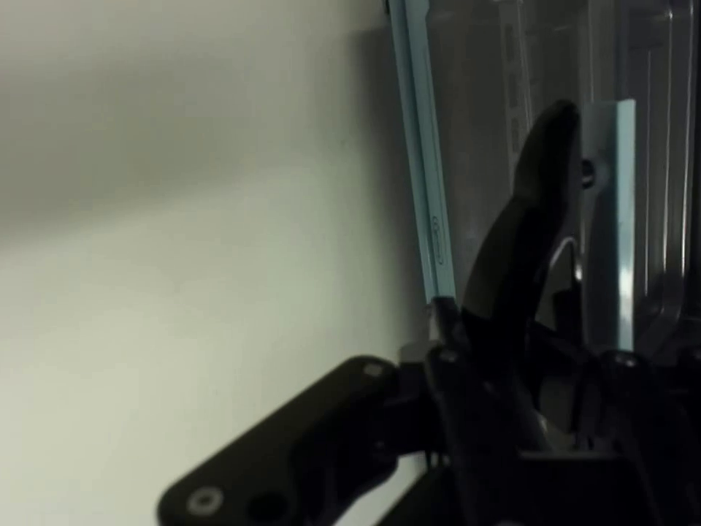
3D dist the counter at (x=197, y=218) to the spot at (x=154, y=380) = 0.071 m.
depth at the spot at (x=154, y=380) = 0.230 m.
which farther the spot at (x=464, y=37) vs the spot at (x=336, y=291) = The spot at (x=336, y=291).
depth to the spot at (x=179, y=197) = 0.228 m.
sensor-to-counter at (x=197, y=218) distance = 0.234 m.
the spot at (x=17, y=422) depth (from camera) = 0.197 m.
